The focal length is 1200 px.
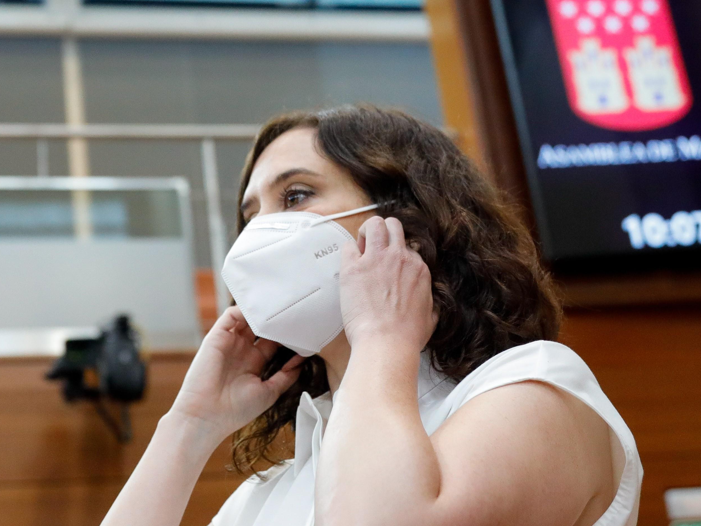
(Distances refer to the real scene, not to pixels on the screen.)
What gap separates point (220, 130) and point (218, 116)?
4.51 m

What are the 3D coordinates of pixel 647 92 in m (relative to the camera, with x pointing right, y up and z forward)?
(1.26, 0.72, 5.13)

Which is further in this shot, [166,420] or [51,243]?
[51,243]

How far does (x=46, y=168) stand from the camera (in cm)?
708

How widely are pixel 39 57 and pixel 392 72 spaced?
10.2ft

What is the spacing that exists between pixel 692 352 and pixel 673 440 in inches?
15.7

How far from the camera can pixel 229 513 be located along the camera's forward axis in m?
1.35

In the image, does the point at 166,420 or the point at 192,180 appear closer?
the point at 166,420

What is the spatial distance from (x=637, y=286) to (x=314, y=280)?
3906 mm

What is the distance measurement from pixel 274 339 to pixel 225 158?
5.03 metres

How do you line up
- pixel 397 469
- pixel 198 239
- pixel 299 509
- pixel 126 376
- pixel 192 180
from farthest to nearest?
pixel 192 180 → pixel 198 239 → pixel 126 376 → pixel 299 509 → pixel 397 469

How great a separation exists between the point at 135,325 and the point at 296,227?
398 centimetres

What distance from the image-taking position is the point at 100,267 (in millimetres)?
5276

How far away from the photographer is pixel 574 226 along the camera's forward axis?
480cm

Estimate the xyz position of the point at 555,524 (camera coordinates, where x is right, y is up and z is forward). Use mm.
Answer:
(171, -219, 1005)

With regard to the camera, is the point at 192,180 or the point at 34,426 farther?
the point at 192,180

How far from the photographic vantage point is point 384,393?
1042mm

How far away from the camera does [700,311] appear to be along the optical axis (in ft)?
16.9

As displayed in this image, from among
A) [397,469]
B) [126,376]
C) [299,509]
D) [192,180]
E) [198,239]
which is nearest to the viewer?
[397,469]

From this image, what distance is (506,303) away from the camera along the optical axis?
4.18 ft

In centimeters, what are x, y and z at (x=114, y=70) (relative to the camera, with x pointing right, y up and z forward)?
(-202, 165, 1027)

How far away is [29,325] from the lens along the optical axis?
5.08 meters

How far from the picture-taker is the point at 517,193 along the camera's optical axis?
4831mm
